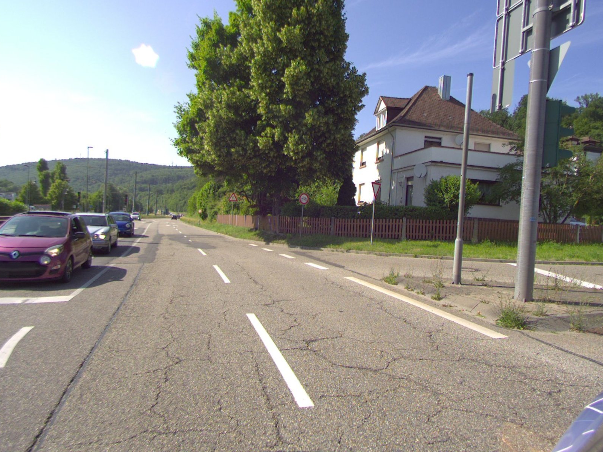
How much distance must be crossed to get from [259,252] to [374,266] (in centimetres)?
543

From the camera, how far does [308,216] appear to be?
20.6m

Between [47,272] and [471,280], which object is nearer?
[47,272]

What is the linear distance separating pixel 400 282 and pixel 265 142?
1203 cm

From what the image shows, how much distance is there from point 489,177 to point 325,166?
10.6 meters

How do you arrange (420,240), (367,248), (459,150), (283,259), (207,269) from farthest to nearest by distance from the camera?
(459,150) → (420,240) → (367,248) → (283,259) → (207,269)

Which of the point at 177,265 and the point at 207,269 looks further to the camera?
the point at 177,265

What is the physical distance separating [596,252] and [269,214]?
1708 cm

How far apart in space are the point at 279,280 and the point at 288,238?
11387mm

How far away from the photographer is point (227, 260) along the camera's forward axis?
41.2 ft

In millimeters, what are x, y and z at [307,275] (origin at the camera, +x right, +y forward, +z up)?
(147, 9526, -1222)

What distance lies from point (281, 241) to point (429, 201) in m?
7.74

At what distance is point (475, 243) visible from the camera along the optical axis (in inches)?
676

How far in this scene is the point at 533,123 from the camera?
21.3 feet

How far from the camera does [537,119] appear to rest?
638 centimetres

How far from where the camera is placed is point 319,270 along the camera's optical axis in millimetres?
10478

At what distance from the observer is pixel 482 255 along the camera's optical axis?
1459 centimetres

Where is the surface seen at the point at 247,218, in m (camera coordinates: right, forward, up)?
(-4.15, 28.66, 0.59)

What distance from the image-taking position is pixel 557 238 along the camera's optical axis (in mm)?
19722

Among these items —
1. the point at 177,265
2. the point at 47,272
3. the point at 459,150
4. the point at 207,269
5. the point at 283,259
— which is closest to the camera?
the point at 47,272

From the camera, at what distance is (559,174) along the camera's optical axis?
66.8ft

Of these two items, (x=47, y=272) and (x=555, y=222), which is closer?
(x=47, y=272)

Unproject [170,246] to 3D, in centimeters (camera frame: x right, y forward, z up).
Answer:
(-606, 1730, -93)
